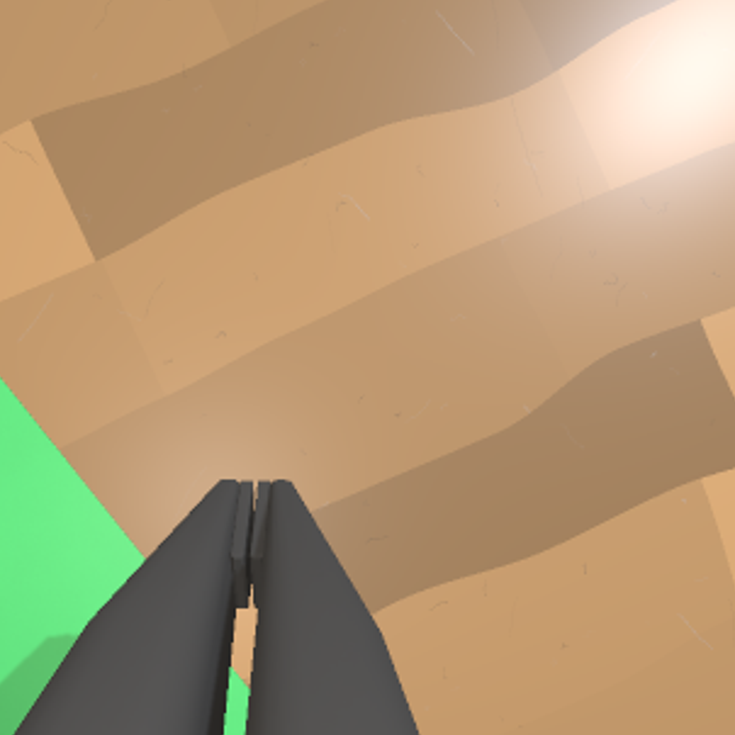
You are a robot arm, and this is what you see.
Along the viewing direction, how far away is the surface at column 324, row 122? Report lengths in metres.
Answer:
0.197 metres.
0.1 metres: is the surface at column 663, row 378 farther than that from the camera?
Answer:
Yes.
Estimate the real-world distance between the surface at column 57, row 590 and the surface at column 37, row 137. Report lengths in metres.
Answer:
0.127 metres.
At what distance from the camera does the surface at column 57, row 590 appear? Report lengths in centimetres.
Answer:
17.6 centimetres.
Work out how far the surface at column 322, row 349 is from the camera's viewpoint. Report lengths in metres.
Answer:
0.191 metres.
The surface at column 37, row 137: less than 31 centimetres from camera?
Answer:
Yes.
